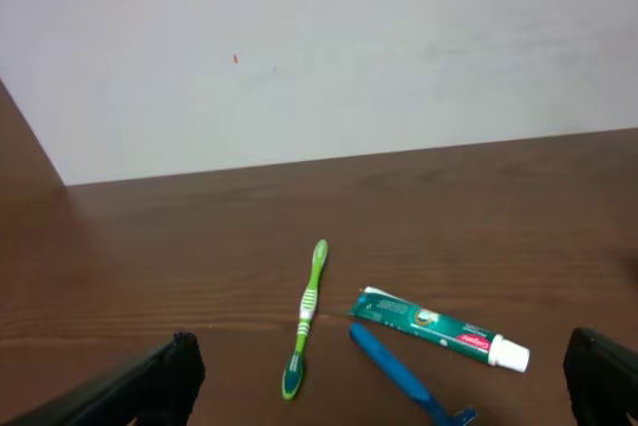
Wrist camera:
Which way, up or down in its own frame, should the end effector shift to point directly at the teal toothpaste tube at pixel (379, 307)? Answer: down
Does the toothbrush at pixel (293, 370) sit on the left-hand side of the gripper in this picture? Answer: Yes
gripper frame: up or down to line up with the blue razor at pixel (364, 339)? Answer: down
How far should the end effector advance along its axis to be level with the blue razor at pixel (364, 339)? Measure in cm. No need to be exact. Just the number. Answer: 15
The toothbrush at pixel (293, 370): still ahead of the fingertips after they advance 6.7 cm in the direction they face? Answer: Yes
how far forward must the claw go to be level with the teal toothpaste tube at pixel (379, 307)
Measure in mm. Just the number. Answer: 179
